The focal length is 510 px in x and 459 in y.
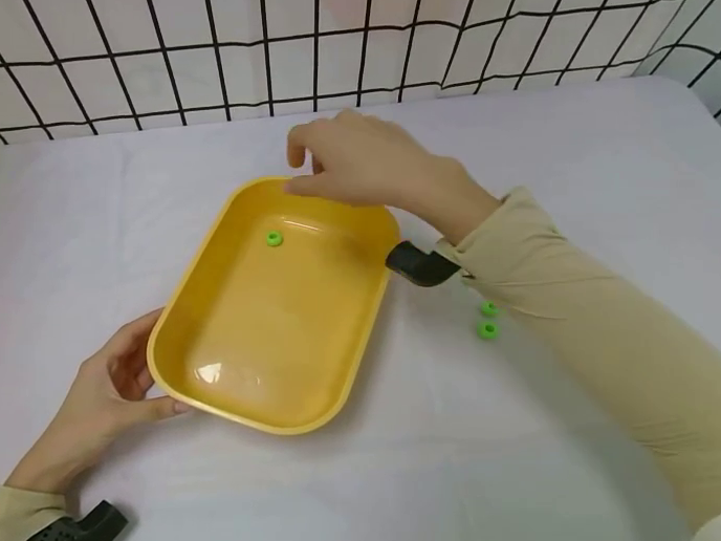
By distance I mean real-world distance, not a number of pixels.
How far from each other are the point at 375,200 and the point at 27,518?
0.33 m

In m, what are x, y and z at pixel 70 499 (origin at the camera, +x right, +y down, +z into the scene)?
(-0.226, 0.199, 0.375)

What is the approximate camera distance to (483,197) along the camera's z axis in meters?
0.32

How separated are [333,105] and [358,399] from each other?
37.4 centimetres

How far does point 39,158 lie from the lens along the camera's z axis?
20.90 inches

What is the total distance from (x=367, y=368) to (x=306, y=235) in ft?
0.52

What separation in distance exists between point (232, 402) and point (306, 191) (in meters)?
0.21

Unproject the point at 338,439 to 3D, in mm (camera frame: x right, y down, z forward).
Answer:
(-19, 158, 432)

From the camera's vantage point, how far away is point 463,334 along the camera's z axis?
1.587 ft

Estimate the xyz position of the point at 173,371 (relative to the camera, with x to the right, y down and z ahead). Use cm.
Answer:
(-16.0, 9.6, 41.9)

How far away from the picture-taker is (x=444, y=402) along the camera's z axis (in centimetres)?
46.4

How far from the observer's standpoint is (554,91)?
65.0 cm

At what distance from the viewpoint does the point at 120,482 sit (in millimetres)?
387

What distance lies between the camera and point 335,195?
0.34 m

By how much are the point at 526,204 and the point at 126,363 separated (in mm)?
331

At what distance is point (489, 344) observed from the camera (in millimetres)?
484

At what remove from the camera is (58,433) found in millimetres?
347
